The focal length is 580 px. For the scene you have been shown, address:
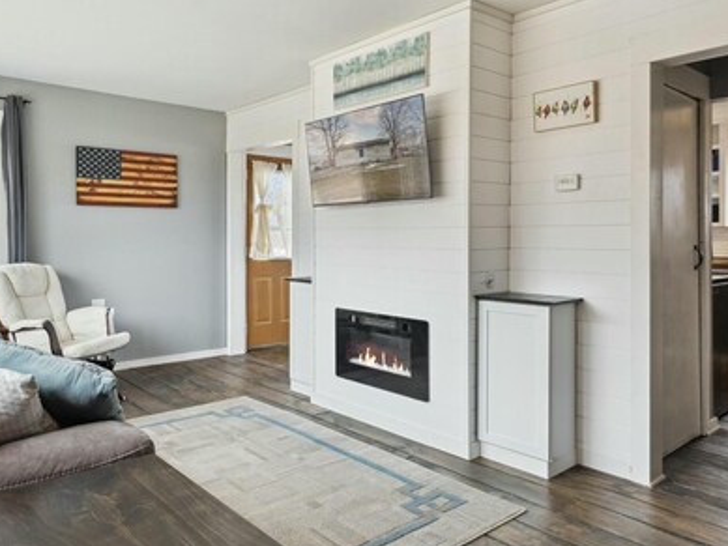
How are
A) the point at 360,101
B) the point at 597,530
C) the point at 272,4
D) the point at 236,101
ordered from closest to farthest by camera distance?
the point at 597,530
the point at 272,4
the point at 360,101
the point at 236,101

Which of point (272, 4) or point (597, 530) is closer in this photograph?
point (597, 530)

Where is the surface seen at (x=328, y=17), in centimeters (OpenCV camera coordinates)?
(-22, -153, 341)

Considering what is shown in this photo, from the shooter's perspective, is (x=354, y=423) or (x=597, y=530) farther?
(x=354, y=423)

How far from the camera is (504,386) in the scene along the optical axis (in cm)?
336

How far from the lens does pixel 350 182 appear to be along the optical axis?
3850mm

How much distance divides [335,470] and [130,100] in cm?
387

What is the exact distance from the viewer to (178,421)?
3.85 meters

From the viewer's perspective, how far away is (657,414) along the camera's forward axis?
127 inches

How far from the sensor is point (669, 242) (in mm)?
3470

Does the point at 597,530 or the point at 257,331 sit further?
the point at 257,331

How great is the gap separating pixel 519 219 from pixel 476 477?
1.47 m

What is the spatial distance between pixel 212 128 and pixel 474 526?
453cm

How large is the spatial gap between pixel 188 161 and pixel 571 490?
4.31 metres

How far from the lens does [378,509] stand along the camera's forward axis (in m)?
2.75

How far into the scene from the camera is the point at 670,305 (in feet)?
11.6

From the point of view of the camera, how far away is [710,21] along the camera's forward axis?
288 cm

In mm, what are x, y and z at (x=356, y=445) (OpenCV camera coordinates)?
(-62, 1014, 3545)

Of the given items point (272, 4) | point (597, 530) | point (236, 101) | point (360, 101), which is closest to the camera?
point (597, 530)

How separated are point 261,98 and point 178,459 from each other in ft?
11.3

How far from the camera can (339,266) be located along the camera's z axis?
4.18m

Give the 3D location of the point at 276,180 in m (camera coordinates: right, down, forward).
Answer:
(-1.01, -1.05, 6.49)

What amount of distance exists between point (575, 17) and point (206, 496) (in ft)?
10.3
